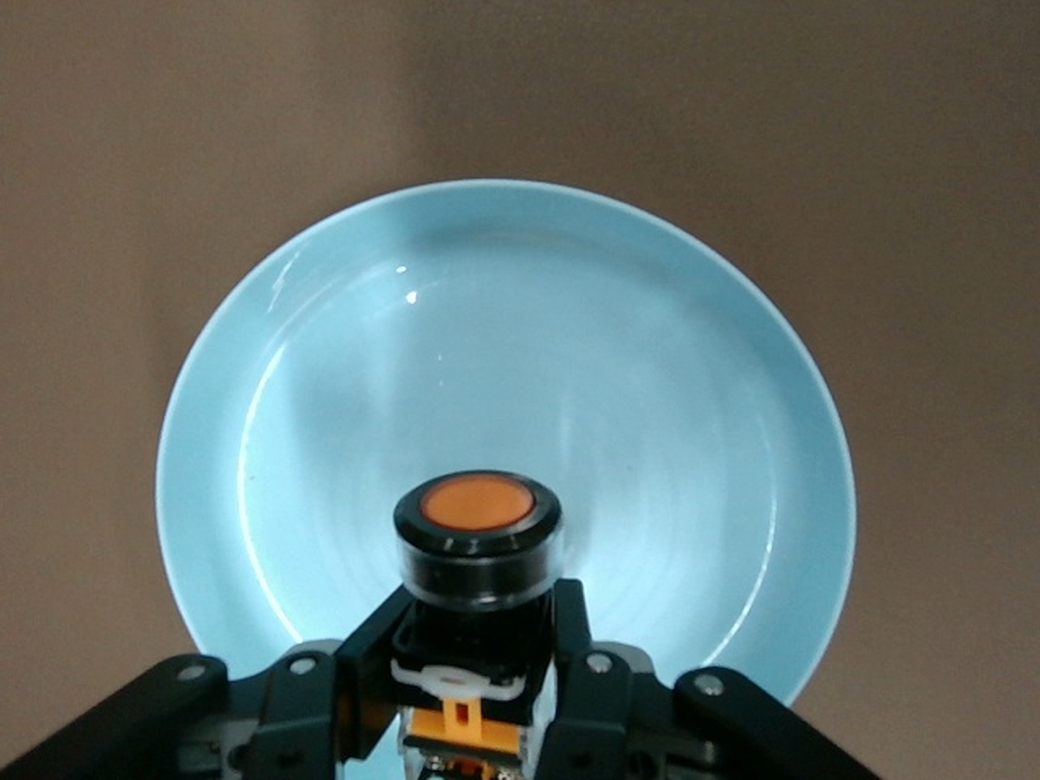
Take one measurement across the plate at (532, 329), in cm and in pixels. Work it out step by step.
True size: about 17.5 cm
Opposite edges: (166, 419), (845, 449)
Size in pixels = sqrt((845 - 166)^2 + (449 - 419)^2) = 680 px
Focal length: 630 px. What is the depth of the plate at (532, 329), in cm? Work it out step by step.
Depth = focal length * true size / size in pixels = 630 * 17.5 / 680 = 16.2 cm
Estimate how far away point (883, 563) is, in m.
0.181
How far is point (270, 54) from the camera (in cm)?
16.0
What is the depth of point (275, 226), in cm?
17.1
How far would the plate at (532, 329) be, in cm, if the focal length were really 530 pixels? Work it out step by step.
Depth = focal length * true size / size in pixels = 530 * 17.5 / 680 = 13.6 cm
